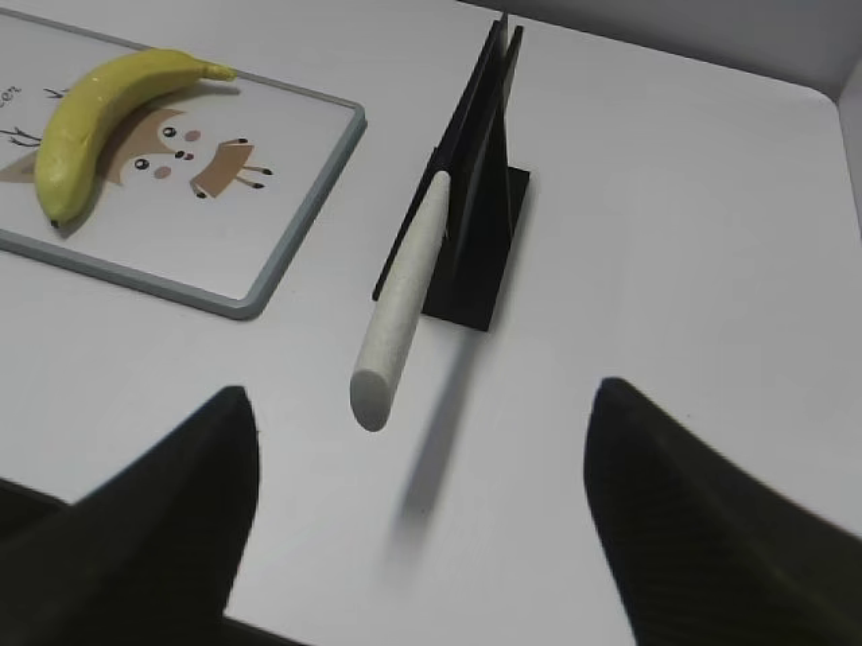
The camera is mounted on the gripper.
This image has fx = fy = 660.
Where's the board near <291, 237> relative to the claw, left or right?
Left
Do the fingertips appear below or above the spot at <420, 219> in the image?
Below
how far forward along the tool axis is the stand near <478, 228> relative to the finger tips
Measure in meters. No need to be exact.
~0.33m
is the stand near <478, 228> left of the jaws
No
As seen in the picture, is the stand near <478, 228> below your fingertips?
No
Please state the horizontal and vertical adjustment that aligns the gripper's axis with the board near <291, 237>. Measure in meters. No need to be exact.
0.08m left; 0.07m down
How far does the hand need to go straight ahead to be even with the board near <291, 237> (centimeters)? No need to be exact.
~31cm
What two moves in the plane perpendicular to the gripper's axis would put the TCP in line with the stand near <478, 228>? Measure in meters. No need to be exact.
0.04m right; 0.07m down
